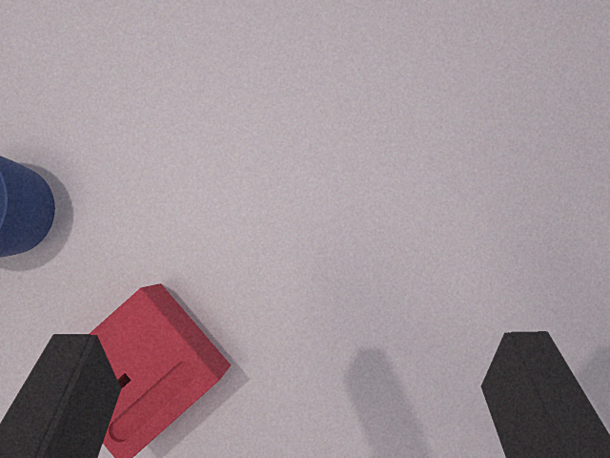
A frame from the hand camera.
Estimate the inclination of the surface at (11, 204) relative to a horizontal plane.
89 degrees
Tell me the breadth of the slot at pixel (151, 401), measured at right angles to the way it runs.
1.2 cm
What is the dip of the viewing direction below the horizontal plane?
87 degrees
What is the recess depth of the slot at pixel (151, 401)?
0.3 cm
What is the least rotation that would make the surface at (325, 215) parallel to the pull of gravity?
90 degrees
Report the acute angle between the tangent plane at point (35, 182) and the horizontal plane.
84 degrees
